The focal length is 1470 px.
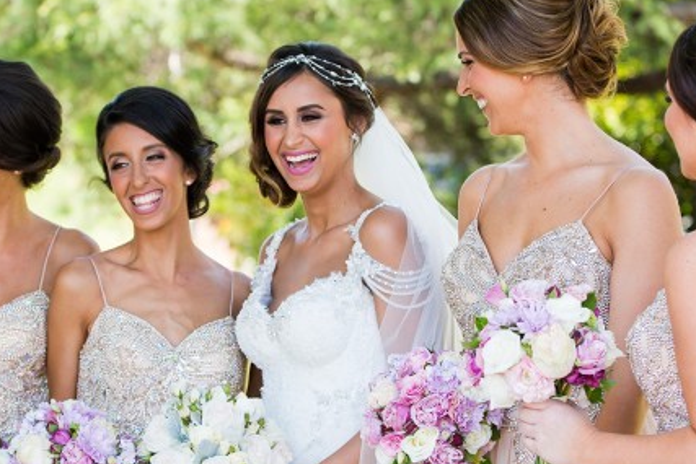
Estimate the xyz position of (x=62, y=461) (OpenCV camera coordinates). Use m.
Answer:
(-0.83, 0.67, 4.31)

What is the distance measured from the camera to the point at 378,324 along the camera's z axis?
4675 mm

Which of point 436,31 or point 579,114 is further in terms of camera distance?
point 436,31

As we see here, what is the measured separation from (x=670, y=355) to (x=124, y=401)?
189cm

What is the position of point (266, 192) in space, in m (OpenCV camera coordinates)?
(-0.28, -0.14, 5.09)

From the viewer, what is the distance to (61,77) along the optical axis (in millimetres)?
13332

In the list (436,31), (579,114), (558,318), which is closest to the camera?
(558,318)

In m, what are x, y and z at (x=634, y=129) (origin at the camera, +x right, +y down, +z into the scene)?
(2.68, -0.96, 13.81)

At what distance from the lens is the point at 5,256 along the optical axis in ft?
16.5

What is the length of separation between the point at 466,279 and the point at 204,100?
32.5 ft

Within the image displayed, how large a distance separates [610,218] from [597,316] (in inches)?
16.7

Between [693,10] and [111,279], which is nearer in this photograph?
[111,279]

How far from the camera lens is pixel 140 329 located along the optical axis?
15.7 feet

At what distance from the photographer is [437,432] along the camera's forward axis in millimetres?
3906

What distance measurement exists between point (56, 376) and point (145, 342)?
1.12ft

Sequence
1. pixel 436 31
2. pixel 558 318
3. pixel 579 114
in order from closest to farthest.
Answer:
pixel 558 318, pixel 579 114, pixel 436 31

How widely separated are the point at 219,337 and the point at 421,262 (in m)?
0.71

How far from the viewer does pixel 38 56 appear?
13.2 metres

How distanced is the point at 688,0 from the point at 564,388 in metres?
10.7

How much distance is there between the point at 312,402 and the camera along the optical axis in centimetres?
473

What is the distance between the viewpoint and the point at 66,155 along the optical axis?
593 inches

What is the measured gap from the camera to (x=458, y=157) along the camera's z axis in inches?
593
